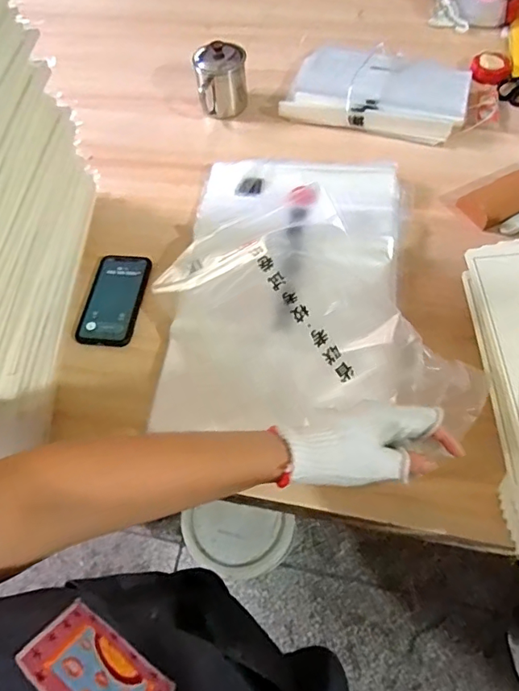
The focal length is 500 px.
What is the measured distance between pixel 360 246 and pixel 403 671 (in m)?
1.021

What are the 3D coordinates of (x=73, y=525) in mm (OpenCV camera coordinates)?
(-136, 131, 368)

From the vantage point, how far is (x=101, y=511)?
0.375 metres

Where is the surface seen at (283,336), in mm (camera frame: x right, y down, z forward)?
(30, -12, 631)

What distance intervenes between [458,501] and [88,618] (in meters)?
0.412

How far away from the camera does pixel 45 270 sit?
61.5cm

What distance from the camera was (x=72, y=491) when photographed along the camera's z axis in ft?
1.209

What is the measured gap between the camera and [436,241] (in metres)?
0.732

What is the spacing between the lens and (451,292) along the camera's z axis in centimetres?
69.0

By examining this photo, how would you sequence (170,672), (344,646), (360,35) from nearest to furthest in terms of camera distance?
(170,672) → (360,35) → (344,646)

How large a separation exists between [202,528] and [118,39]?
3.529ft

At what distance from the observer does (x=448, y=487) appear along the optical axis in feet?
1.868

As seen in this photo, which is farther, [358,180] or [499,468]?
[358,180]

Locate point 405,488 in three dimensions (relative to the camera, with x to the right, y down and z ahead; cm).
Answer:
(16.6, 16.3, 57.3)

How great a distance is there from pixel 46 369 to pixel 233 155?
19.16 inches

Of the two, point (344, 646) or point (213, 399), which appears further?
point (344, 646)

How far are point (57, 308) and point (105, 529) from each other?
1.165 ft

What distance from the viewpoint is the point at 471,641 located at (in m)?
1.179

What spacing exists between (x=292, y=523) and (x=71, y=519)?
812mm

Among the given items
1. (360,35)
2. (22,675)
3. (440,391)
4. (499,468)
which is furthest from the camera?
(360,35)

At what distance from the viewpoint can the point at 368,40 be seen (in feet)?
3.123

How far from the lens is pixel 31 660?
0.247 m

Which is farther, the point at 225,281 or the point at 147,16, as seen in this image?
the point at 147,16
